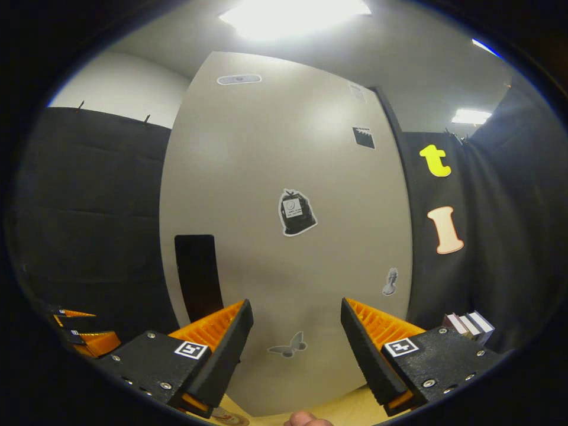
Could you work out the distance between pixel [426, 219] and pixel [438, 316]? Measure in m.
0.625 m.

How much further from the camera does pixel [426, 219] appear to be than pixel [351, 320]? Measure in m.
0.721 m.

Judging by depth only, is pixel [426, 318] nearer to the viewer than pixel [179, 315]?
No.

